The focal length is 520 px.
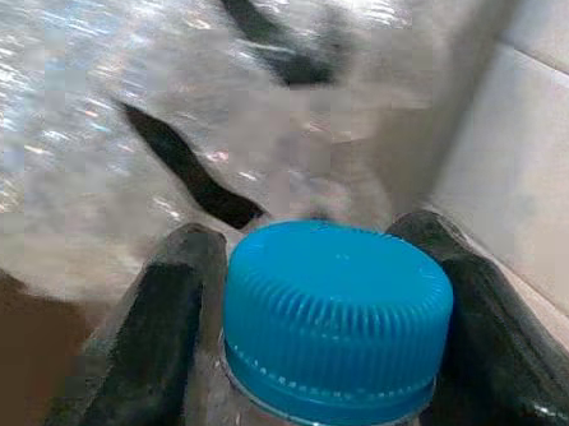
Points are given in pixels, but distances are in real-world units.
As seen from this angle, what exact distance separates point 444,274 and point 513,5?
58.9 centimetres

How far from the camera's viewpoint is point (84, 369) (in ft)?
0.20

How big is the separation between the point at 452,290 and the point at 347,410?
22mm

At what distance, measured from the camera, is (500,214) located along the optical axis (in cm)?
63.7

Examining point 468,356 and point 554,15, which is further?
point 554,15

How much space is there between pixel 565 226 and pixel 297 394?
604 millimetres

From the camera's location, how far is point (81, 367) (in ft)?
0.20

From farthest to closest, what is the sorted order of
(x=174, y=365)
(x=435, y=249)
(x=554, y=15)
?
(x=554, y=15), (x=435, y=249), (x=174, y=365)

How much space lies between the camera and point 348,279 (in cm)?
6.7

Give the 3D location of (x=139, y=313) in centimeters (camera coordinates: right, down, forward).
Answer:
(-1.8, 1.3, 6.5)

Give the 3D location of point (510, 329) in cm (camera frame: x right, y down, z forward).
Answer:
(2.8, 1.5, 6.5)

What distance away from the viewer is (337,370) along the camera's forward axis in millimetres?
62

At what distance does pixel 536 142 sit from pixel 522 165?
3.0 cm

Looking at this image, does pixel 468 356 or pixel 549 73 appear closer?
pixel 468 356

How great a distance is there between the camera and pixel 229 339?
0.07 meters

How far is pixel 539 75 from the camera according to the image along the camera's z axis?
583mm

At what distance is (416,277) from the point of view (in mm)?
69

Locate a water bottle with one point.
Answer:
(336, 320)
